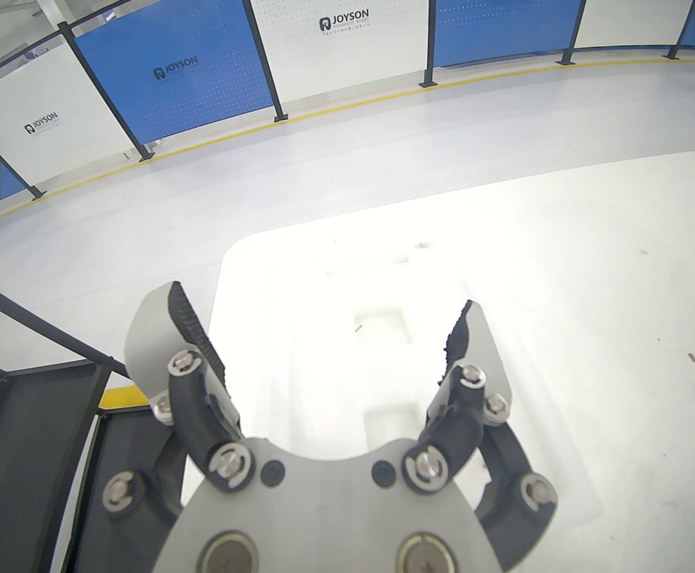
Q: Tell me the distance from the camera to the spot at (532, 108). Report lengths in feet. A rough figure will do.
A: about 6 feet
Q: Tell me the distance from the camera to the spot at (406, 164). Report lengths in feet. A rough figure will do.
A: about 5 feet
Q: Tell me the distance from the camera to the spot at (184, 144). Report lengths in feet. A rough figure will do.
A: about 8 feet
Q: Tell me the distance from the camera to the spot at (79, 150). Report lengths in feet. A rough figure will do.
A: about 7 feet
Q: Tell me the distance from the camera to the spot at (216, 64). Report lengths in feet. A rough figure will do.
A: about 6 feet
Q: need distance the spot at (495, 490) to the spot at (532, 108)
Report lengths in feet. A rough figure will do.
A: about 8 feet
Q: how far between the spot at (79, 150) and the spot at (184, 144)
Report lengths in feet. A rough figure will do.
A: about 3 feet
